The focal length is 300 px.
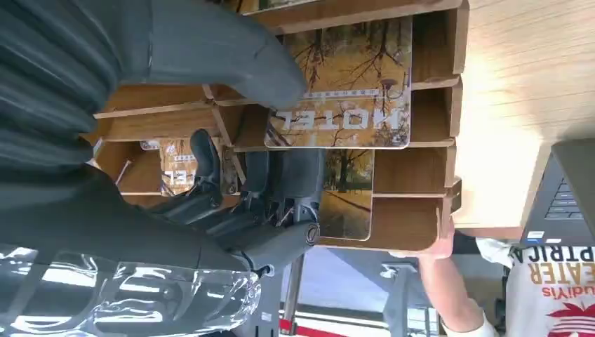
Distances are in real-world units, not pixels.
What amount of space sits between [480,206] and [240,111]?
0.351 meters

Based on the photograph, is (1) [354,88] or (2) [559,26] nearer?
(1) [354,88]

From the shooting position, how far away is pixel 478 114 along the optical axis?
0.247 metres

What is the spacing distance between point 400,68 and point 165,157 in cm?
13.3

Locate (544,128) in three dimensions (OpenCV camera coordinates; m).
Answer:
(0.204, -0.035, 0.249)

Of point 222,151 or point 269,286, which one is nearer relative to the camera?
point 222,151

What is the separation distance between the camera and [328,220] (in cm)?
15.7

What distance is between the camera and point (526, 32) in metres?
0.182

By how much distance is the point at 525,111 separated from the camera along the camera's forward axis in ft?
0.774

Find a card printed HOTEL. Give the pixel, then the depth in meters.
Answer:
(351, 92), 0.127 meters

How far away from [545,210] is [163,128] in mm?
403

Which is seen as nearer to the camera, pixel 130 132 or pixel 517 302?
pixel 130 132

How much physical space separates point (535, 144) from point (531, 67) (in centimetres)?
9.7

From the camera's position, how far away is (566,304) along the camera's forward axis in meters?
0.591

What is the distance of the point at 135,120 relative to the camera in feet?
0.590

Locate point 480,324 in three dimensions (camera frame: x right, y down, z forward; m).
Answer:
(0.344, 0.289, 0.567)

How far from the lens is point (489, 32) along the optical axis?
0.186m

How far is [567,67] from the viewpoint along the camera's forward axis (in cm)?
19.7
